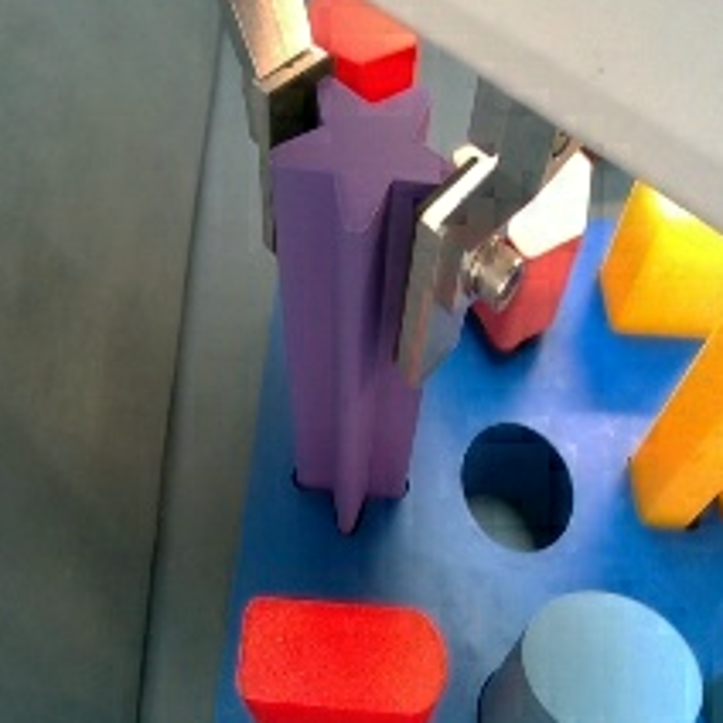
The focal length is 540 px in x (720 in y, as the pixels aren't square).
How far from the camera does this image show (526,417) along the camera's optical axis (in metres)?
0.232

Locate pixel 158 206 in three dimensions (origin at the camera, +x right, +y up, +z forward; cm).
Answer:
(-12.5, 7.1, 32.2)

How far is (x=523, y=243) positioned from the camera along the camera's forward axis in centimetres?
20.7

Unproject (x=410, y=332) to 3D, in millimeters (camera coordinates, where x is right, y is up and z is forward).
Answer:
(11, 5, 128)

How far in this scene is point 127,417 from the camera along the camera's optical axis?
254 mm

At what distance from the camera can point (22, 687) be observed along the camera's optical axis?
0.179 meters

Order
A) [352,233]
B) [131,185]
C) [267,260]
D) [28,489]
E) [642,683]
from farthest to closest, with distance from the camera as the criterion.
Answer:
1. [267,260]
2. [131,185]
3. [28,489]
4. [642,683]
5. [352,233]

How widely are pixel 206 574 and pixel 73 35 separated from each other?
250 mm

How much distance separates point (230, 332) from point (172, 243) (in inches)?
2.22

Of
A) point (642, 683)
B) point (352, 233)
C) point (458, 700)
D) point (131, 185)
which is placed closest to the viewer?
point (352, 233)

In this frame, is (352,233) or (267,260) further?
(267,260)

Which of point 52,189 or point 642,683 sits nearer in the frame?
point 642,683

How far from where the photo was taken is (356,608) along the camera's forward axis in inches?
5.53

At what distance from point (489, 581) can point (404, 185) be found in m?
0.124

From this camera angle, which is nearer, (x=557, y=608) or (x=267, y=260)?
(x=557, y=608)

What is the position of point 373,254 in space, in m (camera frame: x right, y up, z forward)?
(0.002, 0.018, 0.121)

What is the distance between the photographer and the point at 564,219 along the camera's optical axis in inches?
8.36

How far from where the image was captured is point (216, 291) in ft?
1.076

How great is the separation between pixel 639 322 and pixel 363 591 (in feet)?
0.514

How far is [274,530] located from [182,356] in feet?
0.435

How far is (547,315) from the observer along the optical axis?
0.776 ft

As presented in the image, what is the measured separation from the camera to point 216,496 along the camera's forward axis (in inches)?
10.41

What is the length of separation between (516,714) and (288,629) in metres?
0.066
